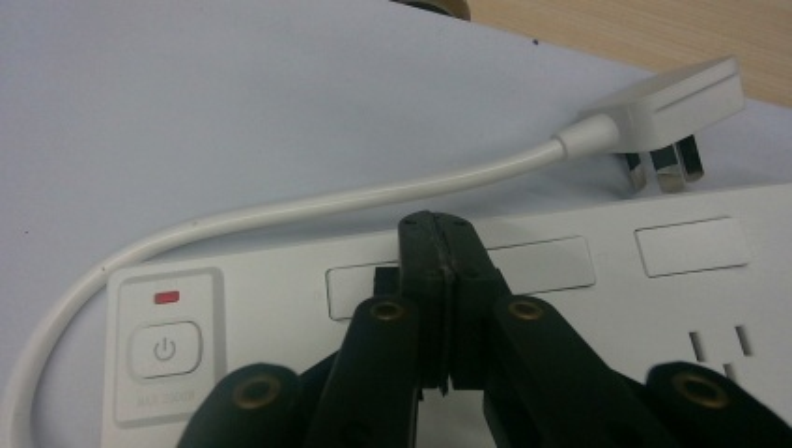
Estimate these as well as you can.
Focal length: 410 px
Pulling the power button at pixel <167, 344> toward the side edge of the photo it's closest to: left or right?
left
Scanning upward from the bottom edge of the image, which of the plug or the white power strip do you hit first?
the white power strip
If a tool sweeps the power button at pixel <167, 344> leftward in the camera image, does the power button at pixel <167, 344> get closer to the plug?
no
